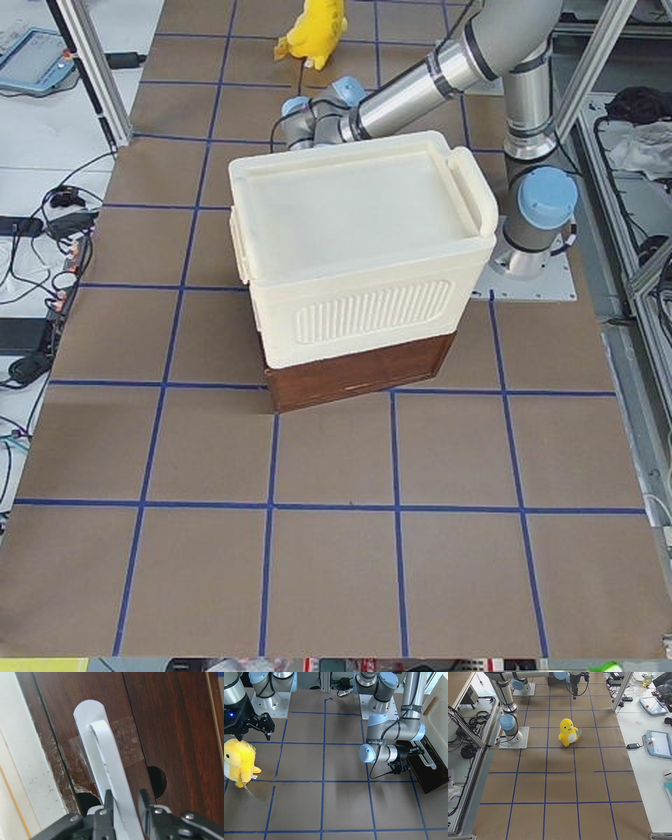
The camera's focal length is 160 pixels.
From where the camera is, is the handle located at <105, 759> the more distant one compared to pixel <98, 701>? Write 1 for yes and 0 for no.
Answer: 0
Tell me the distance from the camera to pixel <67, 747>. I need it in mm.
Answer: About 153 millimeters
What's the 3D distance the handle located at <105, 759> to pixel <117, 736> in mm?
Answer: About 46 millimeters
Length of the straight line joining pixel <49, 694> and pixel <201, 796> in mm?
Answer: About 200 millimeters
Report the point-to-point distance between pixel <16, 821> and pixel <98, 701>. I need it in mm.
Answer: About 138 millimeters
Which would the camera see as farther away: pixel <201, 796> or pixel <117, 736>?
Answer: Pixel <201, 796>
Roughly how far is pixel <77, 714> from pixel <67, 747> in the actual scene in mm?
Answer: About 32 millimeters
